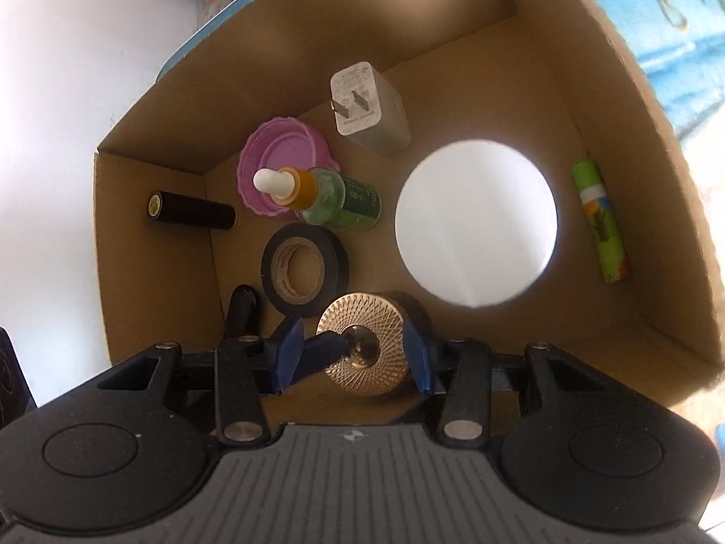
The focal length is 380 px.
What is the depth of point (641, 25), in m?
0.160
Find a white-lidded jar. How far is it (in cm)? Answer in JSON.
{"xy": [475, 222], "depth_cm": 10.6}
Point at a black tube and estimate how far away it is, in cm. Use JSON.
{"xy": [191, 209], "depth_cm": 25.2}
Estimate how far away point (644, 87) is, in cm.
8.0
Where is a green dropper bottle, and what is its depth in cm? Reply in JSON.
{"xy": [327, 194], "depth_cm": 18.6}
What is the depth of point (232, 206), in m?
0.296
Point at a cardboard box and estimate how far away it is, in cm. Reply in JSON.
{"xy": [533, 0], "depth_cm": 14.5}
